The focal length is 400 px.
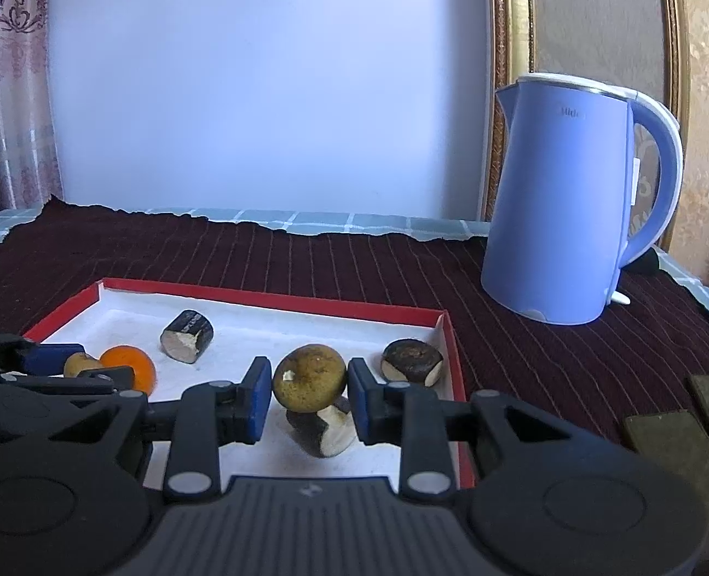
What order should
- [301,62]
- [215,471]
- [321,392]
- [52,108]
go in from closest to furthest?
1. [215,471]
2. [321,392]
3. [301,62]
4. [52,108]

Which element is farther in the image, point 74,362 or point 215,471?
point 74,362

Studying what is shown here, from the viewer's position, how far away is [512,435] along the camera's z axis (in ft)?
0.236

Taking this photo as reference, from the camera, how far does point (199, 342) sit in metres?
0.288

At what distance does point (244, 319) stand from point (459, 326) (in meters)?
0.190

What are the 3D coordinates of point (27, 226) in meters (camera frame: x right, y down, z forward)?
(-0.599, -0.107, 0.569)

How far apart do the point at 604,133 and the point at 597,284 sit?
0.147 meters

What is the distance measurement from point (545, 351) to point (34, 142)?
1401 millimetres

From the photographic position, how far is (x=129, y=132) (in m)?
0.906

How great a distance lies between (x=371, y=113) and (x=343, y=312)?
602 mm

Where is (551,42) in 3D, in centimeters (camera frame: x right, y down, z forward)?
(36.4, -42.2, 56.8)

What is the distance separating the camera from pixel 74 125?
92.5 centimetres

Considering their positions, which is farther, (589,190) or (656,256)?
(656,256)

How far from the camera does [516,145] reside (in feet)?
1.197

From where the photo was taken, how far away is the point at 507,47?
0.580m

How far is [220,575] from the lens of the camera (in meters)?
0.039

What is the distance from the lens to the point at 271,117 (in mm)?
834

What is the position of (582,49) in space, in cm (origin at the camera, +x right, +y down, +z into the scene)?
(42.4, -41.4, 55.7)

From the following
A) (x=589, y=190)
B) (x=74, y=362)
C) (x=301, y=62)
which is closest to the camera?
(x=74, y=362)

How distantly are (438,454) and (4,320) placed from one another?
451mm

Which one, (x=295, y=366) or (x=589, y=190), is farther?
(x=589, y=190)

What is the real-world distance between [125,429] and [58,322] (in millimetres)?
299

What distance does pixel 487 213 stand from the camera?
0.709 metres
